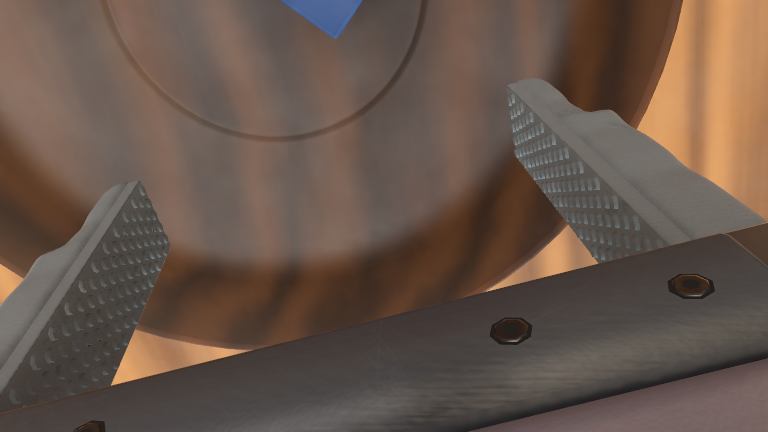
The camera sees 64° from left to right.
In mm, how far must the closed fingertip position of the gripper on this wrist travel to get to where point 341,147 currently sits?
152

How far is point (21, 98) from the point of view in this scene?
0.307m

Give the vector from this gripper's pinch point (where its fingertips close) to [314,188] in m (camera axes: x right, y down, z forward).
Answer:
(-0.023, -0.001, 0.157)

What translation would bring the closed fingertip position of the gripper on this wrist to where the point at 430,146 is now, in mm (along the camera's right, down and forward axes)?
(41, -23, 145)

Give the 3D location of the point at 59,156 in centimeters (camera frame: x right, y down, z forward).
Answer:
(-17.1, -3.1, 32.1)

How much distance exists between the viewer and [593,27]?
0.929 ft

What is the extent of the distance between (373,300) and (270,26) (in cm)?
15.4

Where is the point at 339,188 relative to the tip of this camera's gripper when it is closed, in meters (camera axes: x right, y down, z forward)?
(-0.009, -0.001, 0.157)

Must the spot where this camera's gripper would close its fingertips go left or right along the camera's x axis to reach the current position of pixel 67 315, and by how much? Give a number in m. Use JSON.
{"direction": "left", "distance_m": 0.050}

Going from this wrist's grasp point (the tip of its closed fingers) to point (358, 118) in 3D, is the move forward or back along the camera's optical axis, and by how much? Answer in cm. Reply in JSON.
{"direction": "forward", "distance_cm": 14.5}

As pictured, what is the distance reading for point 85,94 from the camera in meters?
0.313

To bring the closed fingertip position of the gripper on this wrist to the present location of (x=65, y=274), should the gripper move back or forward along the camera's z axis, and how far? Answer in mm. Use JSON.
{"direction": "back", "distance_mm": 49}

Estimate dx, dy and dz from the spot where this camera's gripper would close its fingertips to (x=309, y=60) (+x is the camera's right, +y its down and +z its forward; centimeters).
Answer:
(-2.3, -6.6, 13.1)

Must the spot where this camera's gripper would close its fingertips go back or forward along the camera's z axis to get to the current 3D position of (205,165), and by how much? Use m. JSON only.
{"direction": "forward", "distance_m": 0.151}

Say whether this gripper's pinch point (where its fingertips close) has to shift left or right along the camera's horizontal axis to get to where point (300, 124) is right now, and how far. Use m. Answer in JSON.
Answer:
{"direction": "left", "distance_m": 0.030}

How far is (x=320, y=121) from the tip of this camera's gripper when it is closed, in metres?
0.153

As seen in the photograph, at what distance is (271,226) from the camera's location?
34.7 centimetres

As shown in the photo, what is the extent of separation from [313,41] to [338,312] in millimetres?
145

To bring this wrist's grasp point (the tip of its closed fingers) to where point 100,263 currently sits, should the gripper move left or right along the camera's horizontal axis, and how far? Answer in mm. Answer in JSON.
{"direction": "left", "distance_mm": 52}

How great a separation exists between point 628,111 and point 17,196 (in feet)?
0.988
